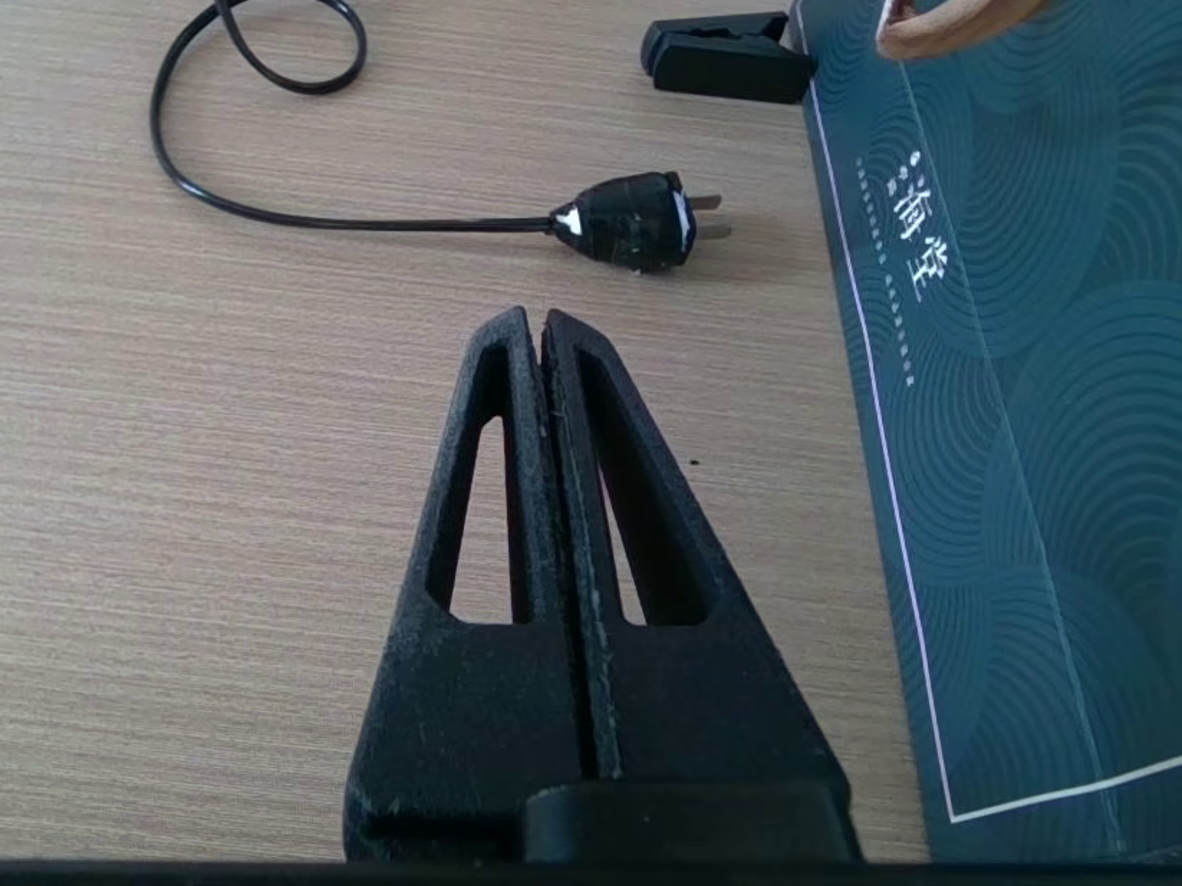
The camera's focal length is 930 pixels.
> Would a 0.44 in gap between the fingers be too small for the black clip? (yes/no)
yes
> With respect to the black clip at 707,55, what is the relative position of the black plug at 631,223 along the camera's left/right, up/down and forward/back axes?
left 1 in, down 2 in and back 1 in
